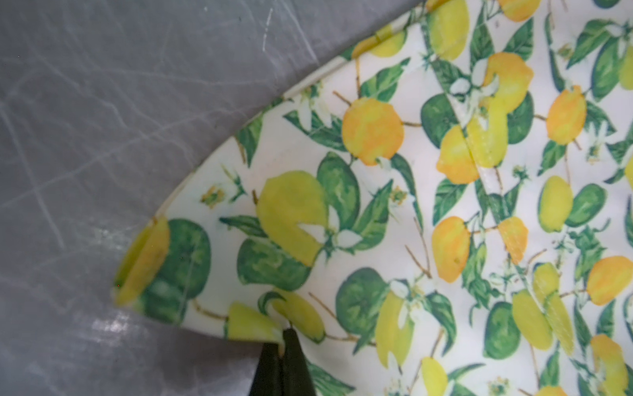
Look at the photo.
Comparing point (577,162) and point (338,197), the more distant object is point (577,162).
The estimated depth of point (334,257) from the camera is 9.5 cm.
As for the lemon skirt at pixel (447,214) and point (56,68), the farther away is the lemon skirt at pixel (447,214).
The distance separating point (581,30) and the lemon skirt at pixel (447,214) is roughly 9.7 cm.
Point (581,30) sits 12.8 cm from the camera.
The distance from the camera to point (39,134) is 6.8 cm.
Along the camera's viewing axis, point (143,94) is 7.7 cm out.
